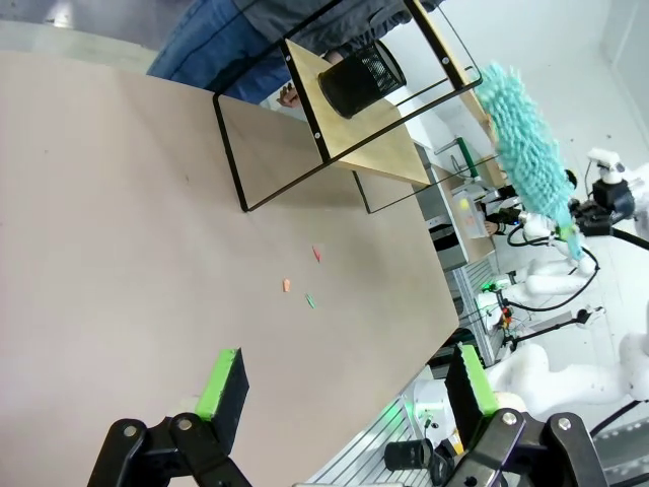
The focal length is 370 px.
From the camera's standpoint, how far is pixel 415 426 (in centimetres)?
104.1

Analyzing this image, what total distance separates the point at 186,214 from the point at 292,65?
249mm

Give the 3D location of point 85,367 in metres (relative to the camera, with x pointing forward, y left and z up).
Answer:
(0.277, 0.228, -0.098)

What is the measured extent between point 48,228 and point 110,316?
11.0 centimetres

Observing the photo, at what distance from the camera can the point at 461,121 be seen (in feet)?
11.38

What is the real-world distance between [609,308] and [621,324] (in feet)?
0.63

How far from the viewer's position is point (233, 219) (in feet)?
1.69

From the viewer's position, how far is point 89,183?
0.34 meters

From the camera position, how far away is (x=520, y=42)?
2.62 metres

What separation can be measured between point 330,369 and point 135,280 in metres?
0.33

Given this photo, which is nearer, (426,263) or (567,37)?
(426,263)

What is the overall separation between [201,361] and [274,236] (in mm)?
249

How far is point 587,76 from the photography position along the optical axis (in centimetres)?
272.6

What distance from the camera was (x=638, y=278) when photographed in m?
2.54

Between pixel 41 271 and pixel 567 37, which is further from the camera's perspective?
pixel 567 37

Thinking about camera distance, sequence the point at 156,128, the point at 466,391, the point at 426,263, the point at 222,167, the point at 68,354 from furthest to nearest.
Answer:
the point at 426,263 > the point at 222,167 > the point at 156,128 > the point at 68,354 > the point at 466,391

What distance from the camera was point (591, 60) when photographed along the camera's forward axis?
266.9 centimetres

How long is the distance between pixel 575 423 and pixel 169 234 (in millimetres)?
432

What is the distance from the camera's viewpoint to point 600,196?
514 mm

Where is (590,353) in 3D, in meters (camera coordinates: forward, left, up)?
(2.829, -2.483, -0.874)

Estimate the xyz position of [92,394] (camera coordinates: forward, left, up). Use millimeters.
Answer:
(272, 220, -121)

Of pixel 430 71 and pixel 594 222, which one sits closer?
pixel 594 222

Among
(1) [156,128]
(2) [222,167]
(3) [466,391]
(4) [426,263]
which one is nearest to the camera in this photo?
(3) [466,391]
